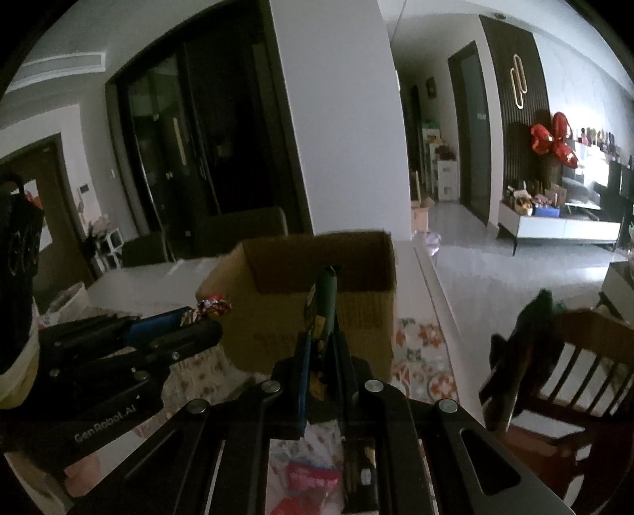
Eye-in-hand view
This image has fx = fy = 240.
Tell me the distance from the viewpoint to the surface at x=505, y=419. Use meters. 0.219 m
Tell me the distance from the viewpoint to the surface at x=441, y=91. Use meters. 2.535 m
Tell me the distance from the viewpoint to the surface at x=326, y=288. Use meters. 0.126 m
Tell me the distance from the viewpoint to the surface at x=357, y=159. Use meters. 1.217 m
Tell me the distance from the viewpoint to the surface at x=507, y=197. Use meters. 1.656 m
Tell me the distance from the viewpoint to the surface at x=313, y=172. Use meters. 1.290 m
